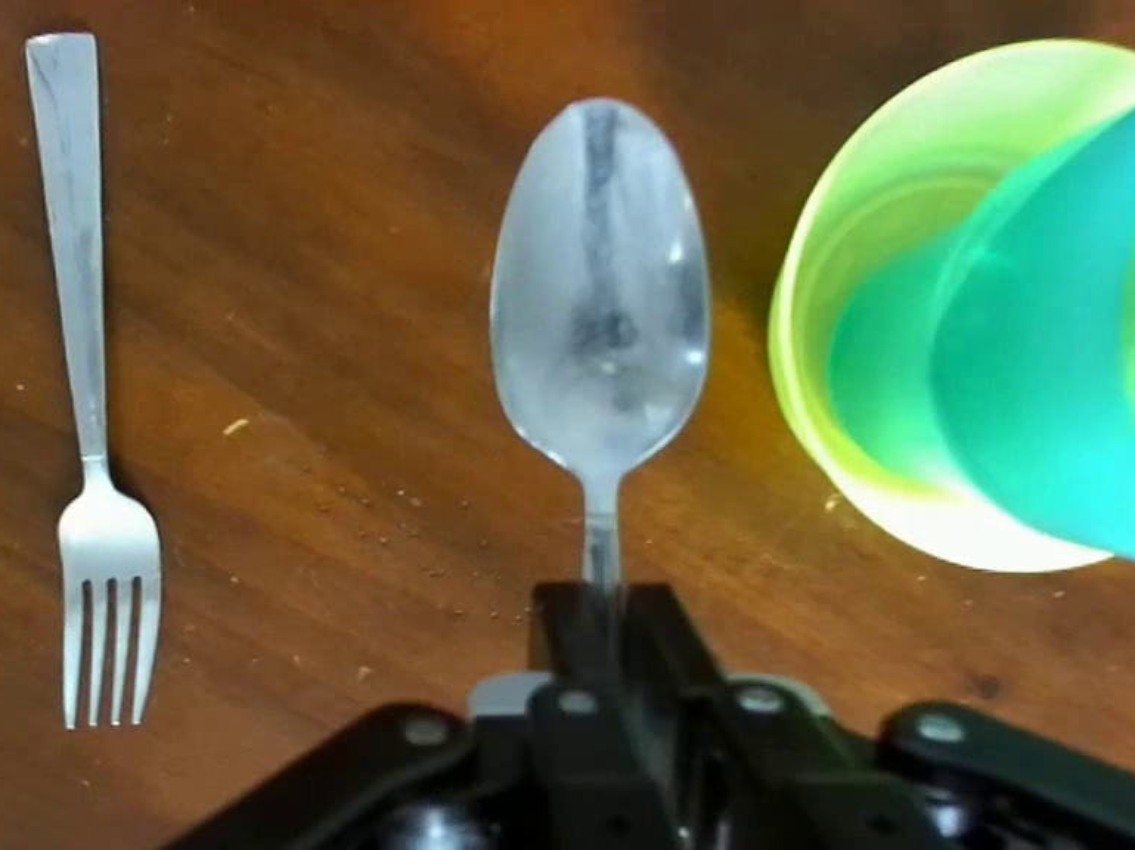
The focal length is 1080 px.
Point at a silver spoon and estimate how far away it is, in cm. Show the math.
Pixel: (599, 295)
Endpoints: (599, 99), (599, 588)
Apparent size = 588 - 99 = 489 px
Real size: about 7.6 cm
Depth = focal length * real size / apparent size = 1080 * 7.6 / 489 = 16.8 cm
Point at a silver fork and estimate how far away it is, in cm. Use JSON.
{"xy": [89, 369], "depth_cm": 29.5}
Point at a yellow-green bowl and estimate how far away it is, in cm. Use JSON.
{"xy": [983, 539], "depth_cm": 25.0}
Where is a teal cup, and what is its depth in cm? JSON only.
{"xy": [1041, 338], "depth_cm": 17.3}
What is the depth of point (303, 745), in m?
0.308
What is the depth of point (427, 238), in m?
0.295
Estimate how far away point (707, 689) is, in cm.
13.3
